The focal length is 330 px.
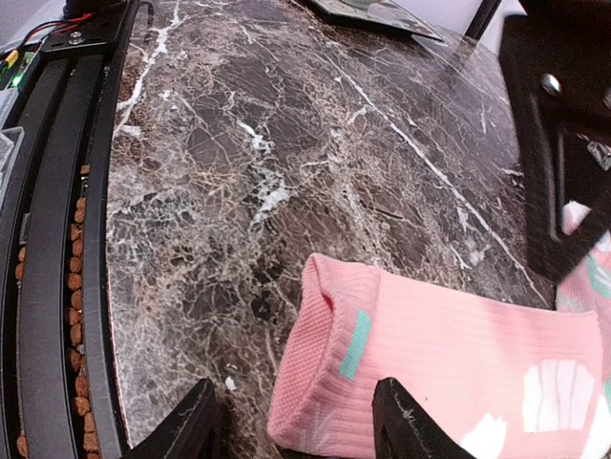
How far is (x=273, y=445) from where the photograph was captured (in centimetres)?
9.8

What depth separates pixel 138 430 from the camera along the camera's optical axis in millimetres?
89

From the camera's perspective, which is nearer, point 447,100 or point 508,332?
point 508,332

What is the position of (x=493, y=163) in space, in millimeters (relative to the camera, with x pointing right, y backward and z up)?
(174, -249, 59)

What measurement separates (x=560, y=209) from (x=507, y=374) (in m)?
0.09

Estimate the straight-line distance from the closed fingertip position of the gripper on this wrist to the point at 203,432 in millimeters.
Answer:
31

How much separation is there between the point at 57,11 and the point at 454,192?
1.415 ft

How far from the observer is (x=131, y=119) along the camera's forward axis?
6.75 inches

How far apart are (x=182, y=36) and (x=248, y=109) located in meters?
0.13

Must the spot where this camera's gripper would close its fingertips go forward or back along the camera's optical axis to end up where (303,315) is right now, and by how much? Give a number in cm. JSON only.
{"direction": "forward", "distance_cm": 2.6}

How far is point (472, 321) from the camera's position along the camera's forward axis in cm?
13.6

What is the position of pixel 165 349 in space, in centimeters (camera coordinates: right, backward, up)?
(-4.8, -10.9, -4.4)

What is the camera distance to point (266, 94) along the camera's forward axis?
0.707 ft

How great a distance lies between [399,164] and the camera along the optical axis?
0.21m

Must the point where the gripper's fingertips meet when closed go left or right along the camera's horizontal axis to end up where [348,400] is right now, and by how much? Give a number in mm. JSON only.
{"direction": "right", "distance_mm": 18}

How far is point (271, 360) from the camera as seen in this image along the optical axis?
0.384ft

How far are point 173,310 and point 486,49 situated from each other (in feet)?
2.60

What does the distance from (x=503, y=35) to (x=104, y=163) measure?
18.2 centimetres

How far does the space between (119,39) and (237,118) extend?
0.503 feet

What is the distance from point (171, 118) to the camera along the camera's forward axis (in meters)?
0.18

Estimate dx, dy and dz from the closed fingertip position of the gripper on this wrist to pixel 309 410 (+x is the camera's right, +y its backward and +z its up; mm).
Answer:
(4, -4, -8)

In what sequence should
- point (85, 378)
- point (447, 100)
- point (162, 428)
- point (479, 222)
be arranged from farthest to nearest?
1. point (447, 100)
2. point (479, 222)
3. point (85, 378)
4. point (162, 428)

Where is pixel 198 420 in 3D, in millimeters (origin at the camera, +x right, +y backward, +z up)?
(-26, -75, -50)

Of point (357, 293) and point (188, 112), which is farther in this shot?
point (188, 112)

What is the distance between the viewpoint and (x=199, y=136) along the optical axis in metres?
0.17

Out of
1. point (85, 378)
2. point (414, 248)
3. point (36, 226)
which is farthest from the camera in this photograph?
point (414, 248)

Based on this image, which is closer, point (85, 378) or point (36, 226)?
point (85, 378)
